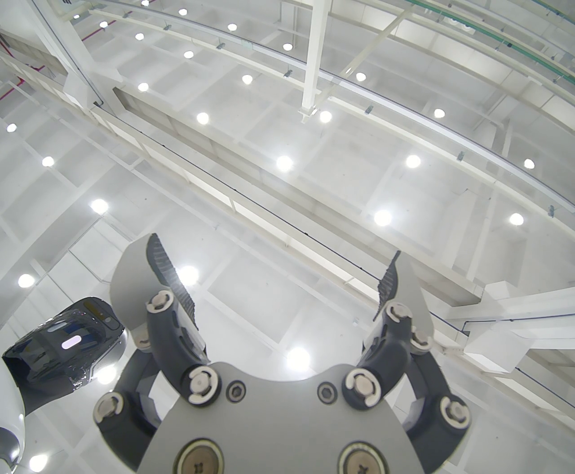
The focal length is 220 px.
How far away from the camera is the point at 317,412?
0.058 metres

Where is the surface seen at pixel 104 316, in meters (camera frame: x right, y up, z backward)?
(-0.386, -0.161, -0.455)

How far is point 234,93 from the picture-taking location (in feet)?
14.933

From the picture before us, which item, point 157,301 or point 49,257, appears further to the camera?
point 49,257

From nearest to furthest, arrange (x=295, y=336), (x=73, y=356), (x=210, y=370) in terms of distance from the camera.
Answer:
(x=210, y=370)
(x=73, y=356)
(x=295, y=336)

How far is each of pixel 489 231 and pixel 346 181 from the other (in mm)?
2651

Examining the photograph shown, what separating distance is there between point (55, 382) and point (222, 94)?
5.499 meters

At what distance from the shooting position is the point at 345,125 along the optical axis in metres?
4.205

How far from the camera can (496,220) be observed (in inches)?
141.57

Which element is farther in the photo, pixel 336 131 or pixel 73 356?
pixel 336 131

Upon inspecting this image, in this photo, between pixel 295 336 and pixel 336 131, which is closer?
pixel 295 336

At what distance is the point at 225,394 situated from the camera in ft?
0.204

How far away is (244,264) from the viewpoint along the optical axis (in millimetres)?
3660

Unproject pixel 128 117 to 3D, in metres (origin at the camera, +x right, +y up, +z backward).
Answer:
(-3.360, 2.795, -4.565)

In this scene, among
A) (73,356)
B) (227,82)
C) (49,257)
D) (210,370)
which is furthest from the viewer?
(227,82)

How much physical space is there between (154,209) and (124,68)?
3810mm

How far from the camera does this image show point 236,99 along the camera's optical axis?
14.865ft

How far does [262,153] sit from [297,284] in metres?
2.614

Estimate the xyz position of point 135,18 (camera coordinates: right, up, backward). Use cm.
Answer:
(-346.1, 540.8, -461.3)

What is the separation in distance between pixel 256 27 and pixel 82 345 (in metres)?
6.515

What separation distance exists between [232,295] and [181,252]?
1184 millimetres

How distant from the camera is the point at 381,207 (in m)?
3.889

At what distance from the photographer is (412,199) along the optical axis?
12.816 ft
